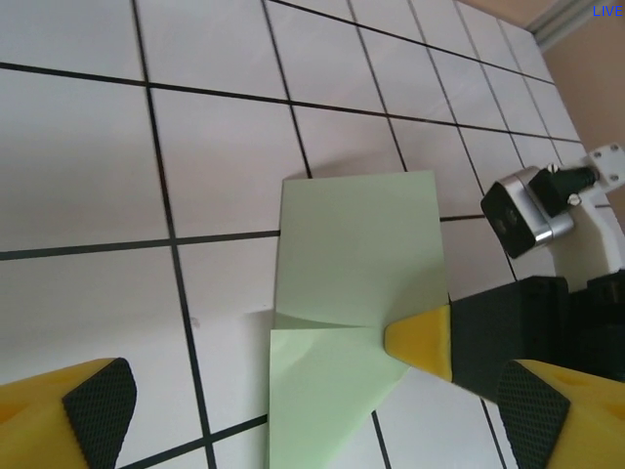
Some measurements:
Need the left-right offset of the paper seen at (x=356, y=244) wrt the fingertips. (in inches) right by 1.0 inches
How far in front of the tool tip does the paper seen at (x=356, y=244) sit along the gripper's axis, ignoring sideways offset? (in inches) 5.3 inches
